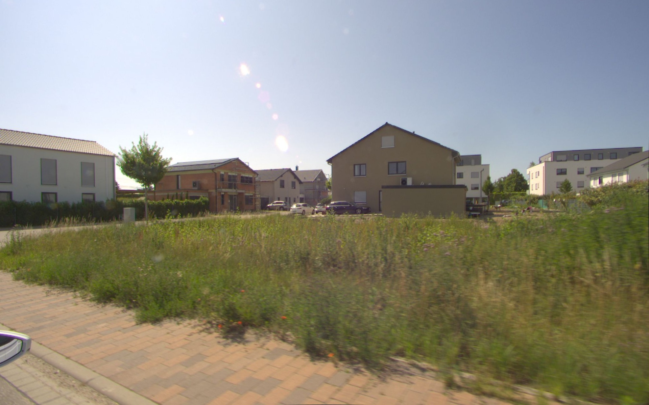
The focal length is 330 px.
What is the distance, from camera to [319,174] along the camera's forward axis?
257ft

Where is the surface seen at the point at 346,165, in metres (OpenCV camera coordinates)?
(2.48, -4.68, 37.13)

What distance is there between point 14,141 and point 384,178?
32192mm

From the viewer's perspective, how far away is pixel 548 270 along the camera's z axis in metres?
4.73

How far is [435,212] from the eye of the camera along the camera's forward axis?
27.8 meters

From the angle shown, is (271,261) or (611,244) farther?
(271,261)

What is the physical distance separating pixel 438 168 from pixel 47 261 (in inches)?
1239

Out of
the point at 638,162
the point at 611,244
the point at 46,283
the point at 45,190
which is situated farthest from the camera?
the point at 638,162

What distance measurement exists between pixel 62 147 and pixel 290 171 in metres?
39.2

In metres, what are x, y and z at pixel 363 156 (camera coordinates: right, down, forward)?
(4.22, -5.51, 36.32)

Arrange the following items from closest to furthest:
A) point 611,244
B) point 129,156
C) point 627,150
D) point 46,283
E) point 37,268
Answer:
1. point 611,244
2. point 46,283
3. point 37,268
4. point 129,156
5. point 627,150

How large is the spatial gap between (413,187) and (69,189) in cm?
2970

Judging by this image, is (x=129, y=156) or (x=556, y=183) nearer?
(x=129, y=156)

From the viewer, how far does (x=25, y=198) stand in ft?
86.9

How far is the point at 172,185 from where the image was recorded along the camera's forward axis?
1911 inches

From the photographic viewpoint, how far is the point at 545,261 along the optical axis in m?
4.93

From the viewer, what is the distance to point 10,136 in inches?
1068

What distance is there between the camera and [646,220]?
187 inches

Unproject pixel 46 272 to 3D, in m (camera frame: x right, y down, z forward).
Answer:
(-5.86, 1.28, 6.99)

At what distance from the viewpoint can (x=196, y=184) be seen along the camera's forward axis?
45.6m

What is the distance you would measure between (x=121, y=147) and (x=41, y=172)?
10728 mm

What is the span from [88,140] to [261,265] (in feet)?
119

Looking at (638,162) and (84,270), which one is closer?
(84,270)
